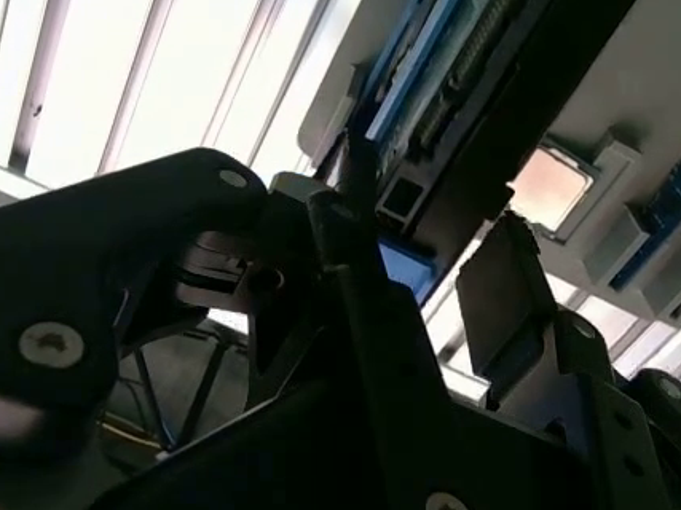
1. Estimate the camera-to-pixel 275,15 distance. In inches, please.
10.4
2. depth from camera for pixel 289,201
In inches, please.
4.5
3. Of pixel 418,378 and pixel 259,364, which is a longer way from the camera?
pixel 259,364
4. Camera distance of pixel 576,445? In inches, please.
3.4
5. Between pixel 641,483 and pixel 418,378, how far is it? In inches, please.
1.3
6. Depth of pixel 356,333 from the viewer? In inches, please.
3.3
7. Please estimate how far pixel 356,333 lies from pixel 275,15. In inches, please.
8.5
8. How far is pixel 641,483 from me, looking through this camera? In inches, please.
3.1
